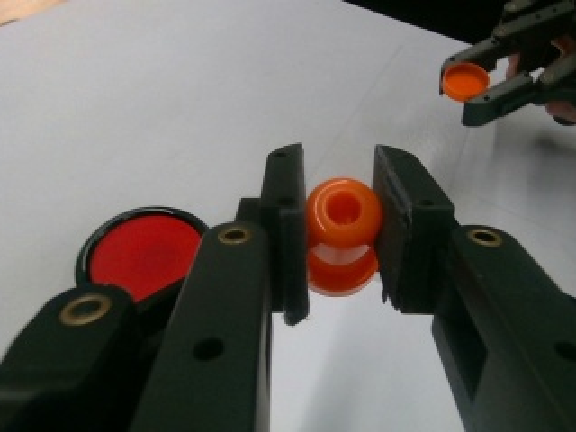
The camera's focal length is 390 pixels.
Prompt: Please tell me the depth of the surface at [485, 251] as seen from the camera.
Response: Around 68 millimetres.

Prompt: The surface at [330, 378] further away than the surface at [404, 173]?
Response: Yes.

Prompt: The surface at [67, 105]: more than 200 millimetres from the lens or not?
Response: Yes.

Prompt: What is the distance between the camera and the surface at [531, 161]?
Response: Around 309 millimetres.

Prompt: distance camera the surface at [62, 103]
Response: Around 288 millimetres.

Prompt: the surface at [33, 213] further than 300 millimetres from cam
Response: No.

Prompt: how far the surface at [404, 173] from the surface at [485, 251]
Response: Around 28 millimetres.

